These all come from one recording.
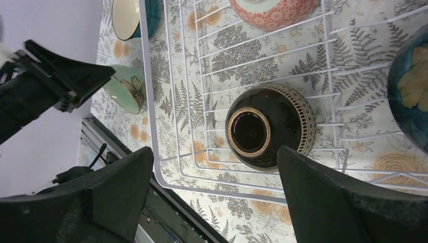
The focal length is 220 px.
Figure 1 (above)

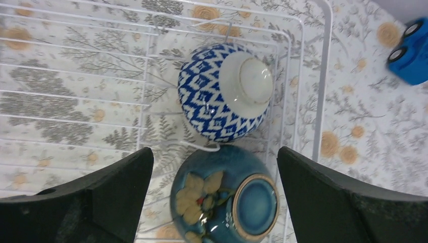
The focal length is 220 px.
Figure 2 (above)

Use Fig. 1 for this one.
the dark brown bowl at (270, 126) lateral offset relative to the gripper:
right 2.2 in
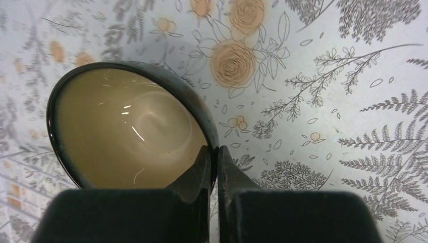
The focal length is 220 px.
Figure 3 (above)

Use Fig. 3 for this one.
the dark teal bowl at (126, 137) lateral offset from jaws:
left 2.9 in
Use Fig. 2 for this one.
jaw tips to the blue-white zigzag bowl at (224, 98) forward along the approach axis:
2.7 in
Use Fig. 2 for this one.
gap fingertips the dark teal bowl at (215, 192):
2.5 in
